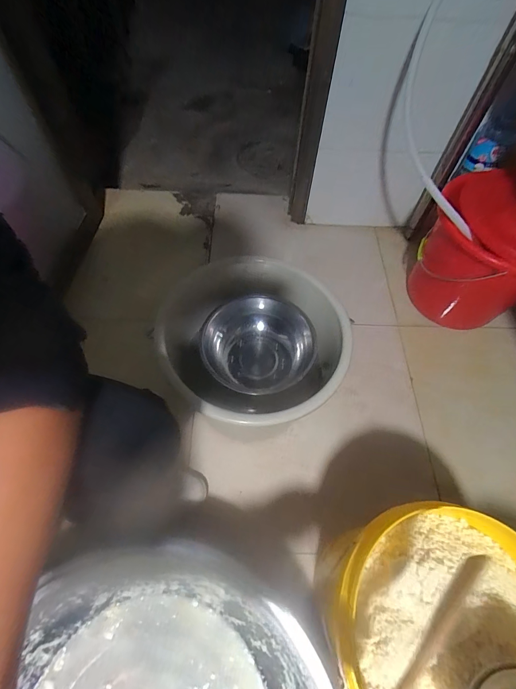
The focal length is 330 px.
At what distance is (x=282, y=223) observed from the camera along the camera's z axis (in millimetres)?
1246

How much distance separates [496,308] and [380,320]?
35.8 centimetres

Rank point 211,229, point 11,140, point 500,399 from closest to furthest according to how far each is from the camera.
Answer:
point 11,140, point 500,399, point 211,229

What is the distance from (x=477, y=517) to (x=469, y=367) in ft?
1.913

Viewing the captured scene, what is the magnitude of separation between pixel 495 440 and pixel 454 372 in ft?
0.638

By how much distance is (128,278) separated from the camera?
1.116m

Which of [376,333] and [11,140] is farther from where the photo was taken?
[376,333]

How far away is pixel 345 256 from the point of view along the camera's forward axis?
1.227 metres

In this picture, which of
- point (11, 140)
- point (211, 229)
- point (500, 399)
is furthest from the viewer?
point (211, 229)

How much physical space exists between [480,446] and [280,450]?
517 mm

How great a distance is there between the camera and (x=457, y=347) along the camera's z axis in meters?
0.972

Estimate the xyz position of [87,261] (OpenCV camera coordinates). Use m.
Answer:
(-0.546, -0.265, 1.071)

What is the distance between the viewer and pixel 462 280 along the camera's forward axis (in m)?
0.847

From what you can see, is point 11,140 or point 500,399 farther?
point 500,399

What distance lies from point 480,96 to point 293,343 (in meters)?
0.698

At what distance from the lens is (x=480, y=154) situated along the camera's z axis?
2.978 feet

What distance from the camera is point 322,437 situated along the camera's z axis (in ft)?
2.805

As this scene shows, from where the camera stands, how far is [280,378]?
755mm

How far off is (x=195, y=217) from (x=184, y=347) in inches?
24.69

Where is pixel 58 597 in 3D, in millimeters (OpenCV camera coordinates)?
(-354, 447, 593)

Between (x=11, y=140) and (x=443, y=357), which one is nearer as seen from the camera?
(x=11, y=140)

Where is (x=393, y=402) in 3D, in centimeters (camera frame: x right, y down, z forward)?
(38.0, 16.3, 93.6)

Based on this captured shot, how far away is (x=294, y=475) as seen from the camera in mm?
815
